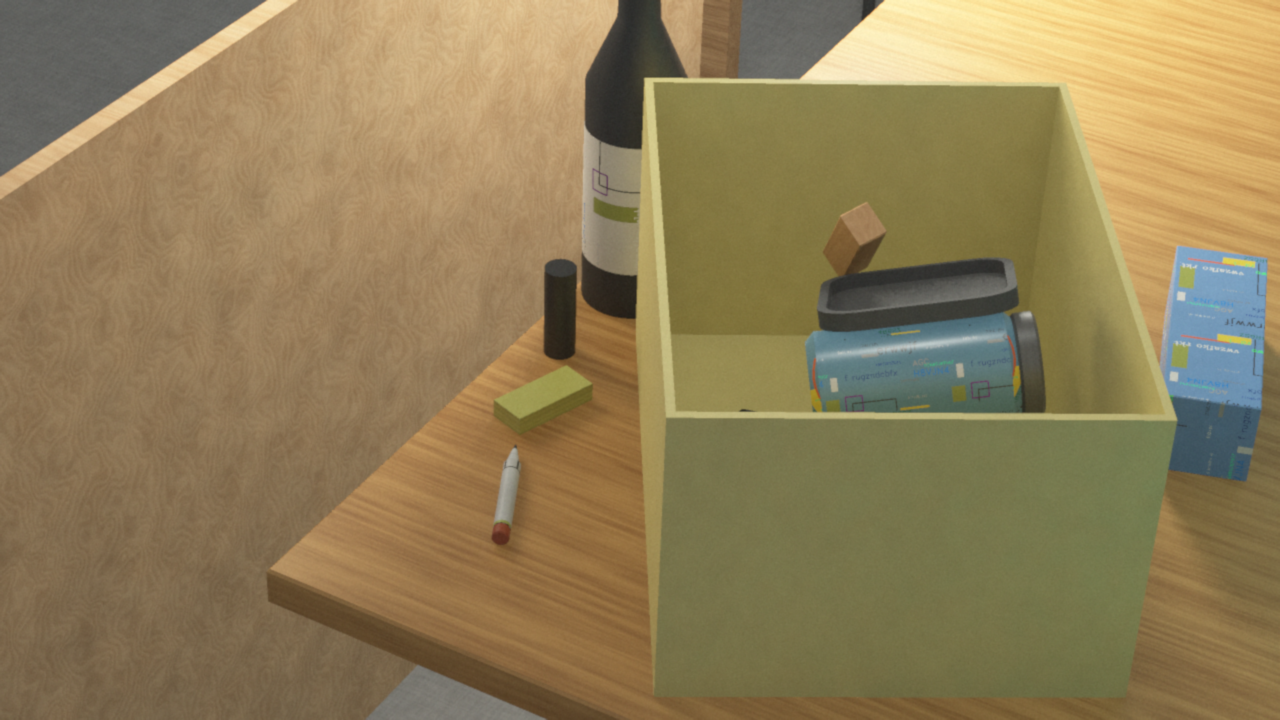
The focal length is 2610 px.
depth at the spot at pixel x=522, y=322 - 2.68 meters
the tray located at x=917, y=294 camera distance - 1.71 meters
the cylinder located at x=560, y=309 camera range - 1.91 meters
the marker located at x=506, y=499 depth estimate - 1.78 meters
